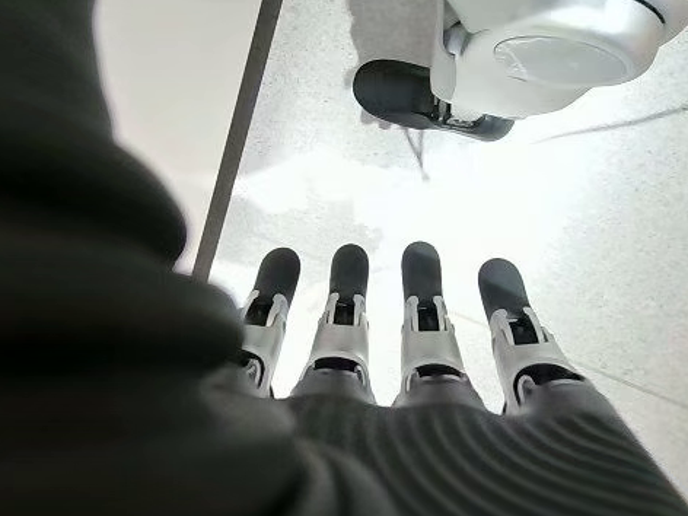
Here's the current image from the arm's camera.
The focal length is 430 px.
Which has the larger distance to the camera, point (604, 44) or point (624, 161)?
A) point (624, 161)
B) point (604, 44)
A
How far apart, point to point, are point (624, 161) and point (432, 158)?
A) 7.7 inches
B) 14.4 inches
C) 26.9 inches
D) 4.1 inches
A
For point (354, 223) and point (599, 70), whose distance to the camera is larger?
A) point (599, 70)
B) point (354, 223)
B
What's the z-distance of point (228, 43) from the camera?
A) 15.7 inches
B) 8.3 inches
A
What's the range from the camera to point (365, 38)?
A) 7.5 inches
B) 12.0 inches
C) 19.1 inches
C
How far from the camera would you say point (432, 158) is?
A) 19.4 inches
B) 37.6 inches
A
Compute the norm of the vector from point (599, 70) to point (365, 38).
A) 6.7 inches
B) 13.3 inches
C) 26.6 inches
B
How far is point (228, 43) located from point (354, 223)?
A) 15.7 inches
B) 9.0 inches
B
